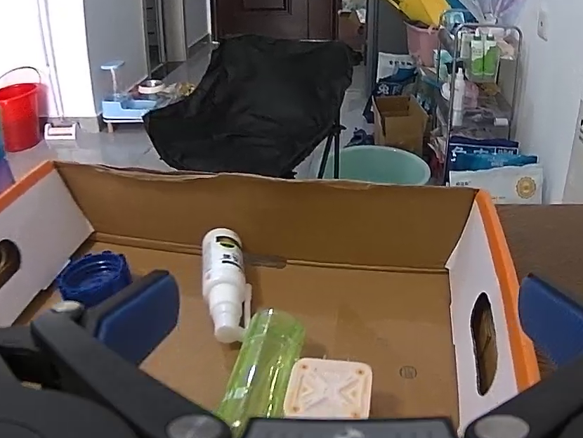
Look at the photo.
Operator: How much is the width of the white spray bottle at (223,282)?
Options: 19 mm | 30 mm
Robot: 30 mm
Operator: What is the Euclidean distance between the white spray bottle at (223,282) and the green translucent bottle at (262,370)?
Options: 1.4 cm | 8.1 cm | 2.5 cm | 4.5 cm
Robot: 8.1 cm
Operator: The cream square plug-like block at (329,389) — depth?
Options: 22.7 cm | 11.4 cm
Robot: 22.7 cm
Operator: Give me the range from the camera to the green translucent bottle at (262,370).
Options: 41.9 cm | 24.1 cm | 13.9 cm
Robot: 24.1 cm
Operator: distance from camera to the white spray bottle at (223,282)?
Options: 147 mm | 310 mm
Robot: 310 mm
